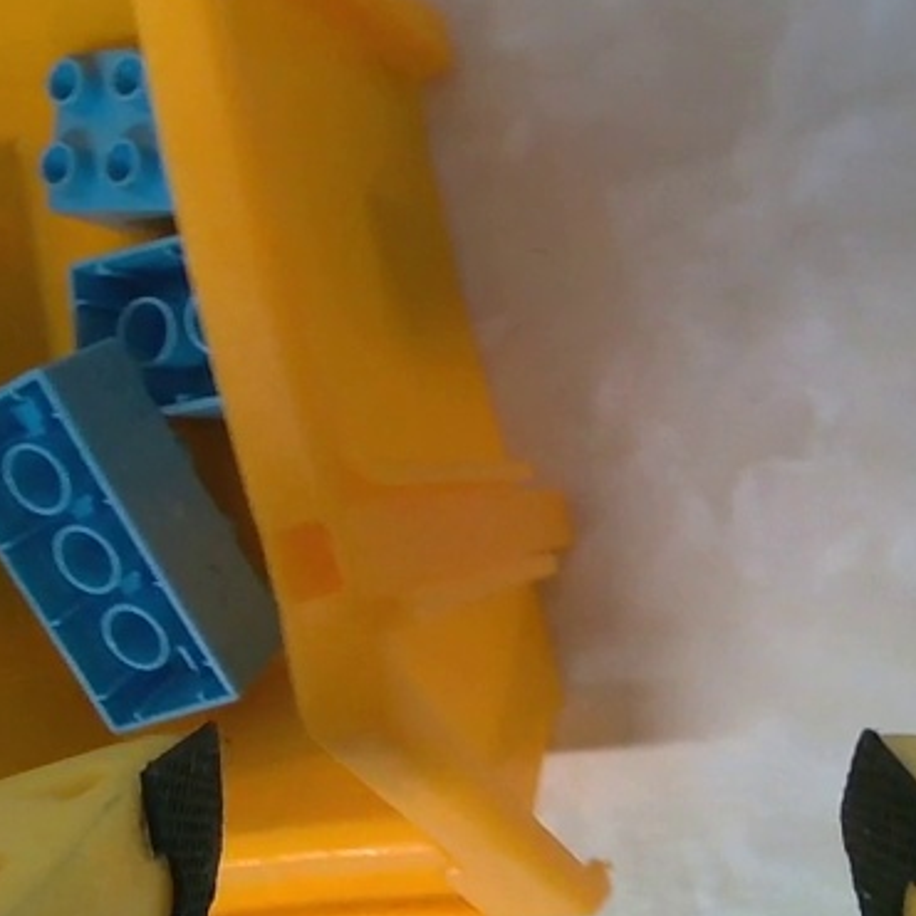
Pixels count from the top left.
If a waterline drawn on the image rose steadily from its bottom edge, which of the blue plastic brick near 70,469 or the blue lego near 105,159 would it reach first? The blue plastic brick
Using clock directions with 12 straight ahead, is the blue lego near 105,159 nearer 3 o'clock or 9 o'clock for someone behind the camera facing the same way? 9 o'clock
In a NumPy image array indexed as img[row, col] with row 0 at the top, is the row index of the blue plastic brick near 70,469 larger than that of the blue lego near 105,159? Yes
